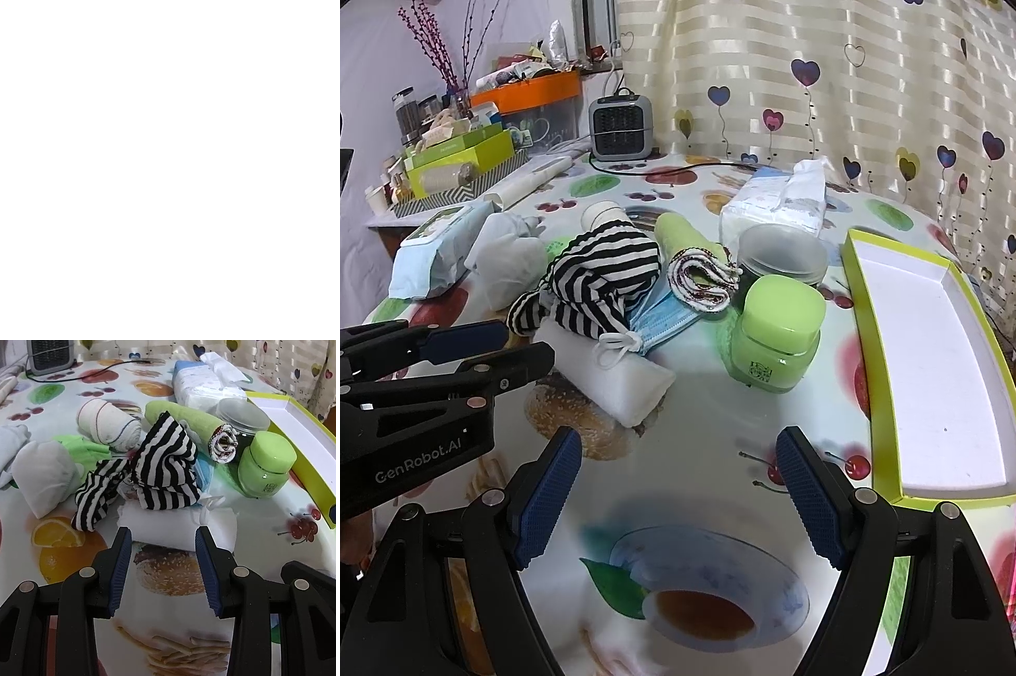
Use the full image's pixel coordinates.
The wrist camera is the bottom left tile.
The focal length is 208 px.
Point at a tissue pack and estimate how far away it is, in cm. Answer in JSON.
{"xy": [206, 381], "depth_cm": 25.6}
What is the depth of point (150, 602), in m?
0.141
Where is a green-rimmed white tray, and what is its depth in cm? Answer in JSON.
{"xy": [313, 452], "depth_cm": 29.7}
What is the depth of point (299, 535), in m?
0.190
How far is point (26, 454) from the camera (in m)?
0.156
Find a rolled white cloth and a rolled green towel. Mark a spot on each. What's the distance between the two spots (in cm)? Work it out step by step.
Rolled white cloth: pixel (109, 425), depth ≈ 21.7 cm
Rolled green towel: pixel (189, 422), depth ≈ 19.5 cm
Difference across the image ≈ 8.5 cm
Depth difference = 21.7 − 19.5 = 2.2 cm
Total distance = √(difference across the image² + depth difference²) = √(8.5² + 2.2²) = 8.8 cm
